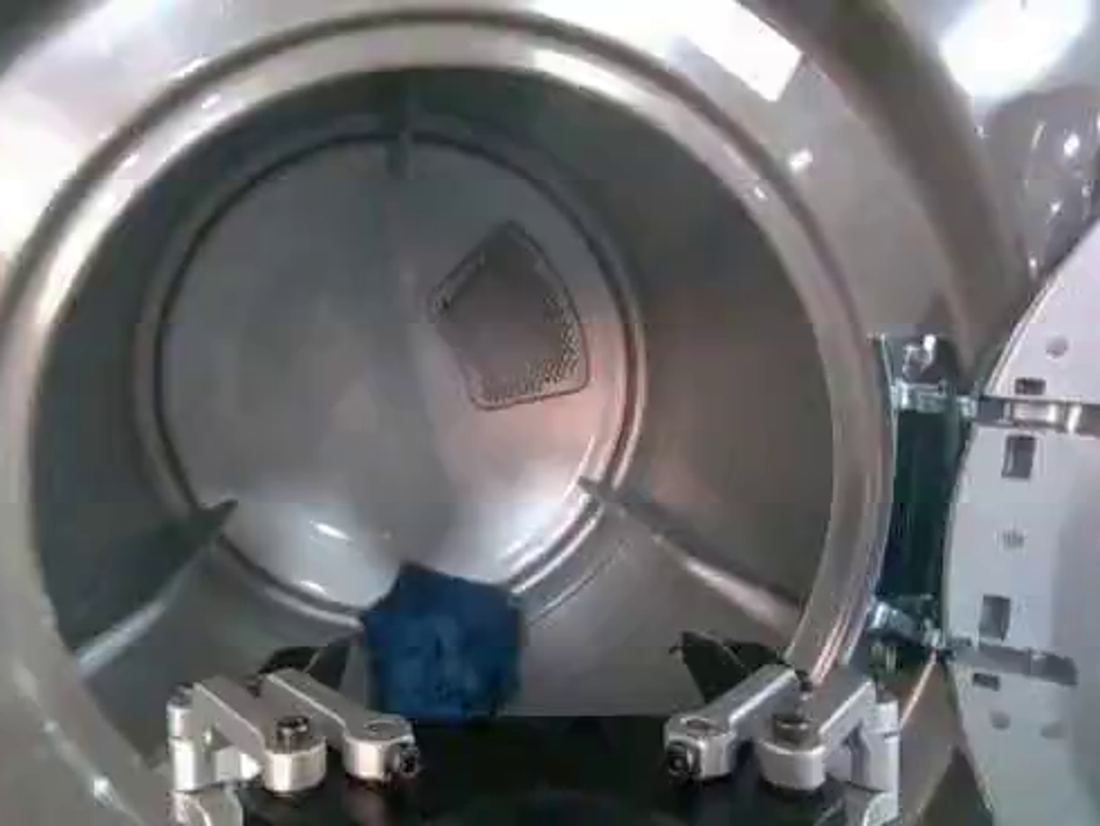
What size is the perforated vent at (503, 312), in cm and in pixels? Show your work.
Physical size ~ 3.0 cm
Edges: (473, 251), (545, 399)
Size in the image = sqrt((545 - 473)**2 + (399 - 251)**2) = 165 px
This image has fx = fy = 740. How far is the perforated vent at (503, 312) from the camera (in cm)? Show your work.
Depth = focal length * physical size / size in the image = 740 * 3.0 / 165 = 13.5 cm
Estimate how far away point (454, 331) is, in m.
0.137
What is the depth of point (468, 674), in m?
0.114
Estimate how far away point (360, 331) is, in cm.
13.5
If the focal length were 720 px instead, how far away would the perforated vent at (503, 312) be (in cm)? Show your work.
Depth = focal length * physical size / size in the image = 720 * 3.0 / 165 = 13.1 cm
